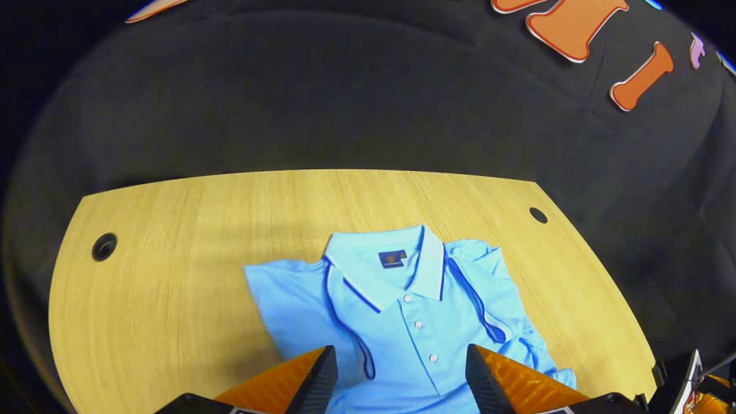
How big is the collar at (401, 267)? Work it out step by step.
True span ≈ 14.2 cm
Endpoints: (341, 273), (444, 264)
Apparent span = √((444 − 341)² + (273 − 264)²) = 103 px
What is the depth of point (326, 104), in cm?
31.2
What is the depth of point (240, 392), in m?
0.083
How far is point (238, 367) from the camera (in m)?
0.212
